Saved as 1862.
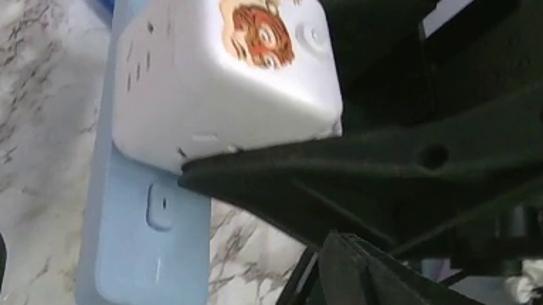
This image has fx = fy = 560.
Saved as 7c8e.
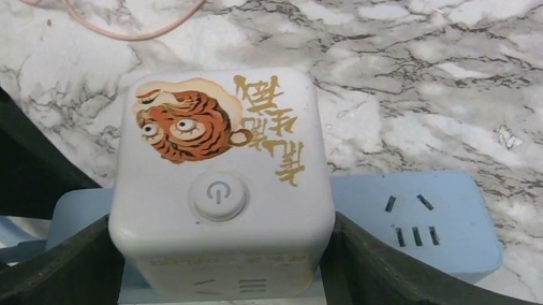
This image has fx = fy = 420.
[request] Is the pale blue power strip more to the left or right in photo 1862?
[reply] Left
